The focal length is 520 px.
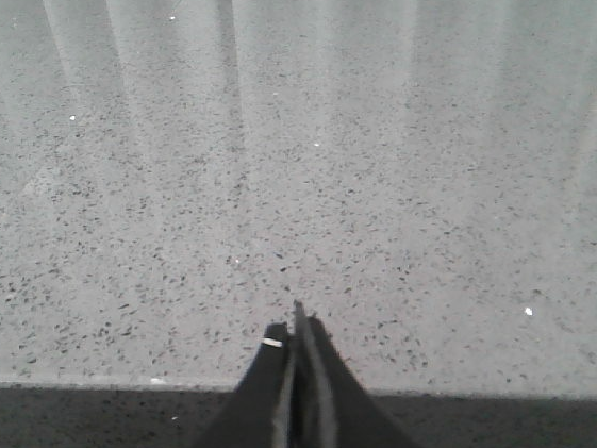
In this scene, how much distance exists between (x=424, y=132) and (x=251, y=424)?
260 millimetres

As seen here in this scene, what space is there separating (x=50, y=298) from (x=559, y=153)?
258mm

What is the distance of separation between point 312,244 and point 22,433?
4.97 inches

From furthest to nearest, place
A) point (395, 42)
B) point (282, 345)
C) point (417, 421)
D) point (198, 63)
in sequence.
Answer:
point (395, 42) > point (198, 63) > point (417, 421) > point (282, 345)

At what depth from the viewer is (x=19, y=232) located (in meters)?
0.232

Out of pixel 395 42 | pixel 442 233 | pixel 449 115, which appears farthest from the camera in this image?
pixel 395 42

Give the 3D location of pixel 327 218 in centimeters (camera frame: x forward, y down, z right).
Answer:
(23.9, -0.2, 1.3)

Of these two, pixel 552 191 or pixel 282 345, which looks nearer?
pixel 282 345

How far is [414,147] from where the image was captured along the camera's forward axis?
0.294m

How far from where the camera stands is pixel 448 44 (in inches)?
17.35

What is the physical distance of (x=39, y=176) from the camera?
272mm

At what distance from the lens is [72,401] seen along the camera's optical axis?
17.0 centimetres

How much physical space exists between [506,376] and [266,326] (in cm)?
8.0

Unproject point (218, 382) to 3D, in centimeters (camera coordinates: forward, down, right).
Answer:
(16.8, 5.1, -2.6)

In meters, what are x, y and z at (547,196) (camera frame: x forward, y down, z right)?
(0.253, -0.013, 0.118)

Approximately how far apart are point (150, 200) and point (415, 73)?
22.9 centimetres

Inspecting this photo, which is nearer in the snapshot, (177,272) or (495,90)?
(177,272)

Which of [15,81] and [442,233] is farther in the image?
[15,81]

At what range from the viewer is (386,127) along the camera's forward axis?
1.037 feet

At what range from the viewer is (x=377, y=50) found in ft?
1.412

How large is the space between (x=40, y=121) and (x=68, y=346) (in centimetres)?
19.7

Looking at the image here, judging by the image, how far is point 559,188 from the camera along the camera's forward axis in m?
0.259

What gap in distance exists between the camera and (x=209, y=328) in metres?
0.186
